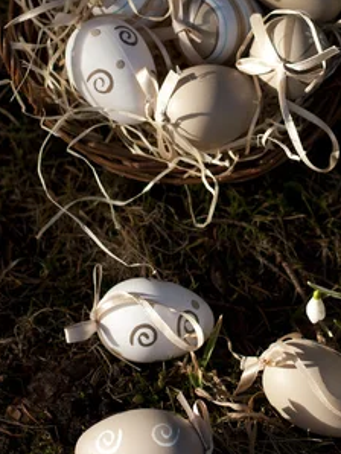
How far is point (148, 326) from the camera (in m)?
2.152
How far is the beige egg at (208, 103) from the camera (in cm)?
214.8
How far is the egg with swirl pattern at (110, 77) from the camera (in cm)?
218.0
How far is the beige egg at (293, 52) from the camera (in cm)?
219.3
